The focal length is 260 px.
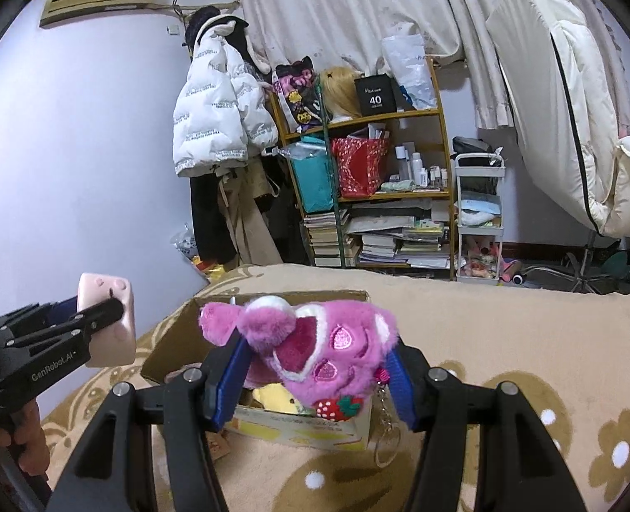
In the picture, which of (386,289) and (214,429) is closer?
(214,429)

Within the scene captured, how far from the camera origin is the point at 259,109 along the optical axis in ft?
3.078

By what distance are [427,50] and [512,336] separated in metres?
1.094

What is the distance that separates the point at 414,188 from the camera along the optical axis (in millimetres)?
981

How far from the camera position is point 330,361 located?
9.8 cm

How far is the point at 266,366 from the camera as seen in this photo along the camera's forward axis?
106 mm

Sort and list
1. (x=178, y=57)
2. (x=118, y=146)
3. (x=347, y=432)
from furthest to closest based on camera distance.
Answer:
(x=178, y=57) → (x=118, y=146) → (x=347, y=432)

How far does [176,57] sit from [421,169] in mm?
1558

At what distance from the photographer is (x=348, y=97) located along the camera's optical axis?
0.916m

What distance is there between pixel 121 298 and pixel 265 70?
134.0 centimetres

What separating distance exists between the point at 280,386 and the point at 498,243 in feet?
4.117

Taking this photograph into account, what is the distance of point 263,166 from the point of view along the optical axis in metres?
1.210

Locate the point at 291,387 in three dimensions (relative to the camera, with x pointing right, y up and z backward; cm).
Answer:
(-1.0, -5.7, -10.2)

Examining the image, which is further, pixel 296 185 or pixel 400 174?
pixel 296 185

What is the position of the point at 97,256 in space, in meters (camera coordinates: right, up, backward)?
(-1.015, 0.000, -0.883)

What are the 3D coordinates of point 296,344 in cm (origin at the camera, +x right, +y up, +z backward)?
(-0.8, -3.6, -10.0)

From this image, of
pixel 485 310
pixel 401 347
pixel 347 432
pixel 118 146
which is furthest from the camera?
pixel 118 146

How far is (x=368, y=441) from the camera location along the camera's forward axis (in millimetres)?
221

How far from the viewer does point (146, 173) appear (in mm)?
1055

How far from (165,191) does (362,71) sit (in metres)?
1.130

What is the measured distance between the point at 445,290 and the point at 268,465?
390mm

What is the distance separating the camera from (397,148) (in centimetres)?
97.1

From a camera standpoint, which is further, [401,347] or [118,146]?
[118,146]
